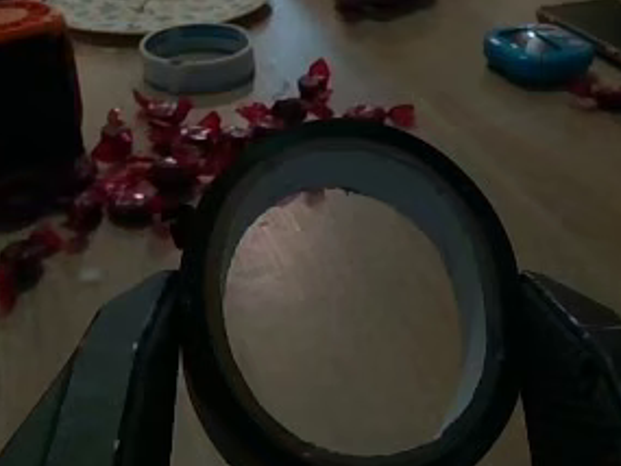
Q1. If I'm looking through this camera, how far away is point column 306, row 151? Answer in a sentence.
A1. Point column 306, row 151 is at a depth of 11.1 centimeters.

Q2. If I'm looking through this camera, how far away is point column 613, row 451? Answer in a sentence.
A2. Point column 613, row 451 is at a depth of 7.8 centimeters.

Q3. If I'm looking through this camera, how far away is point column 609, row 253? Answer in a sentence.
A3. Point column 609, row 253 is at a depth of 39.7 centimeters.

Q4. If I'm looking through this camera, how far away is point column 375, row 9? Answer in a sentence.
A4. Point column 375, row 9 is at a depth of 68.6 centimeters.

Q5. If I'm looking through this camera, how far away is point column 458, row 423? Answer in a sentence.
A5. Point column 458, row 423 is at a depth of 10.4 centimeters.

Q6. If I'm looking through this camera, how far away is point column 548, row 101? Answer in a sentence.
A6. Point column 548, row 101 is at a depth of 53.6 centimeters.

